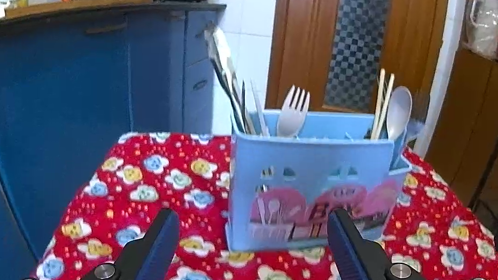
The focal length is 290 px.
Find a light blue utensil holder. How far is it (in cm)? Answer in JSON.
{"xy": [330, 158], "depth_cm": 24.0}
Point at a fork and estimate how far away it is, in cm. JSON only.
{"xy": [294, 110], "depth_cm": 28.5}
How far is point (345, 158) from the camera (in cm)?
24.4
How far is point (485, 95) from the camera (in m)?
0.84
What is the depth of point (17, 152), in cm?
41.1
